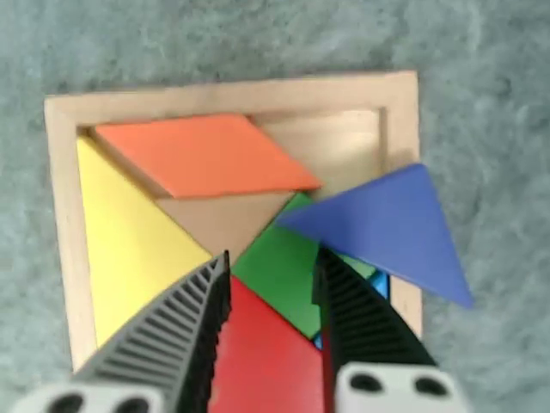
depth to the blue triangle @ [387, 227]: 121 mm.
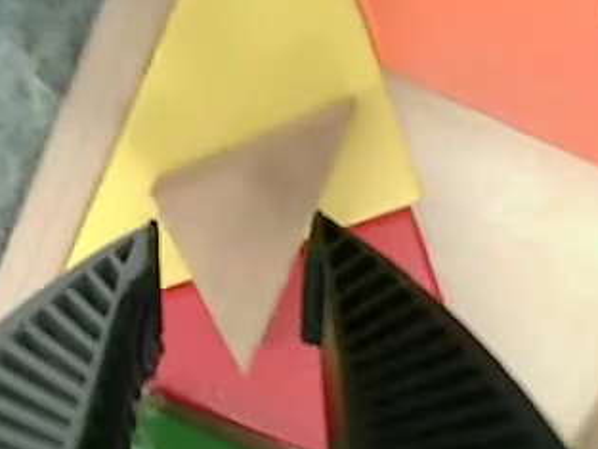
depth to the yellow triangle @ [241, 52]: 119 mm.
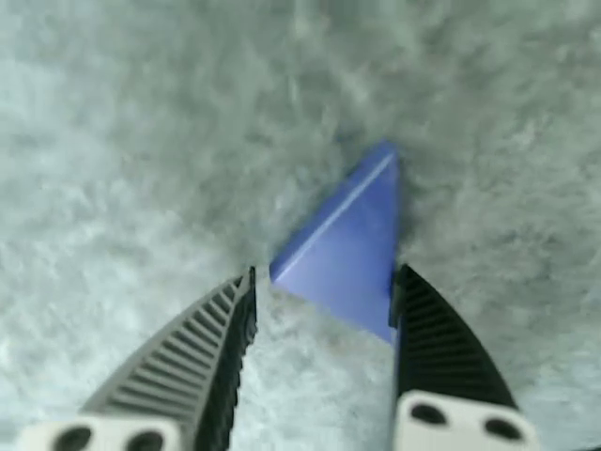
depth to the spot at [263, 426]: 170 mm.
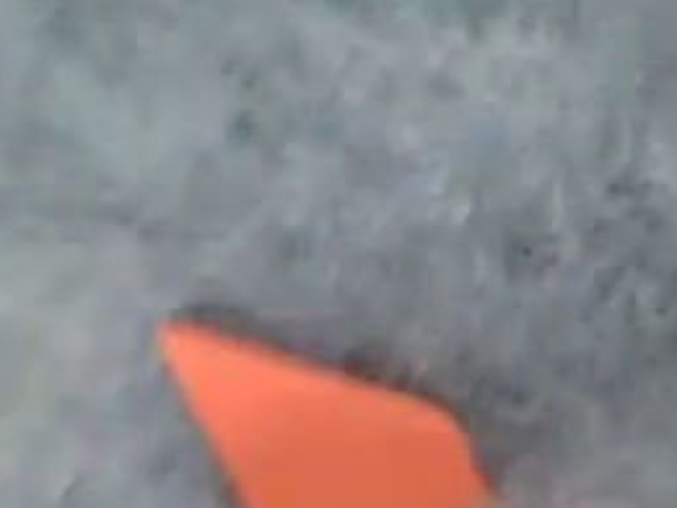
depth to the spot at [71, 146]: 130 mm.
